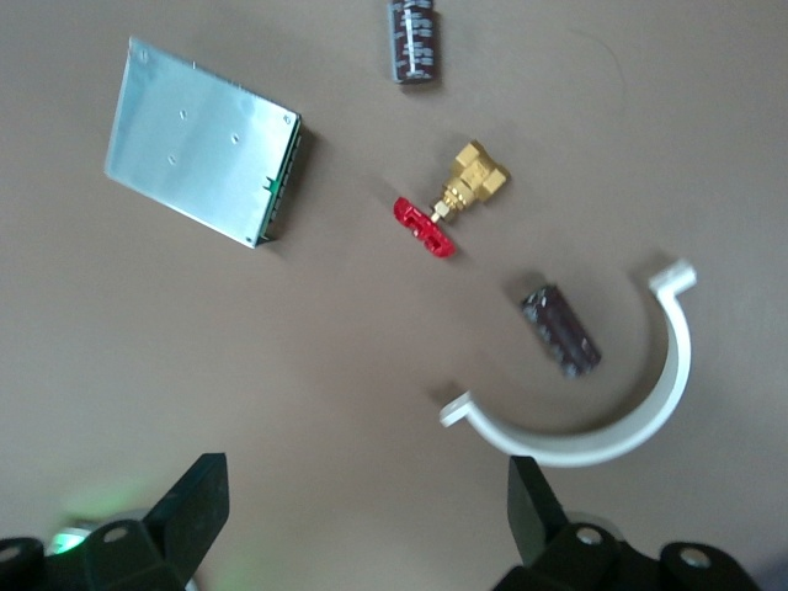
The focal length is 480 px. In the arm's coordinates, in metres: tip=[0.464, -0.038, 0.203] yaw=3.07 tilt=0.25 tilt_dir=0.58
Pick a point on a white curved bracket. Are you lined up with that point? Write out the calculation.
White curved bracket: at (640, 422)
Where the gripper would land: (440, 316)
Error right in the picture: about 0.146 m
Error up in the picture: about -0.069 m
Picture right, in the arm's axes = (cos(yaw), sin(yaw)) = (cos(3.07), sin(3.07)) = (-0.997, 0.072)
Picture up, in the arm's axes = (-sin(yaw), cos(yaw)) = (-0.072, -0.997)
Move = error right * picture right + error up * picture up = 0.146 * (-0.997, 0.072) + (-0.069) * (-0.072, -0.997) = (-0.141, 0.079) m
New position = tip + move = (0.464, -0.038) + (-0.141, 0.079) = (0.323, 0.041) m
Length of the move = sqrt((-0.141)^2 + 0.079^2) = 0.162 m
Lined up (within 0.02 m)? 0.162 >= 0.02, so no
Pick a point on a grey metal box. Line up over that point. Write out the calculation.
Grey metal box: at (203, 140)
Where the gripper would land: (440, 316)
Error right in the picture: about -0.160 m
Error up in the picture: about 0.131 m
Picture right, in the arm's axes = (cos(yaw), sin(yaw)) = (cos(3.07), sin(3.07)) = (-0.997, 0.072)
Picture up, in the arm's axes = (-sin(yaw), cos(yaw)) = (-0.072, -0.997)
Move = error right * picture right + error up * picture up = -0.160 * (-0.997, 0.072) + 0.131 * (-0.072, -0.997) = (0.150, -0.142) m
New position = tip + move = (0.464, -0.038) + (0.150, -0.142) = (0.614, -0.180) m
Length of the move = sqrt(0.150^2 + (-0.142)^2) = 0.207 m
Already lined up (within 0.02 m)? 0.207 >= 0.02, so no
